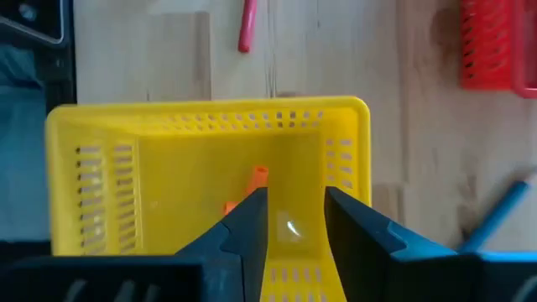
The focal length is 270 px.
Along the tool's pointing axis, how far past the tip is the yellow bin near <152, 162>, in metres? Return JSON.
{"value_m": 0.073}
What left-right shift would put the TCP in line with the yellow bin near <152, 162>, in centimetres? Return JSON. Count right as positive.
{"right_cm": -9.3}
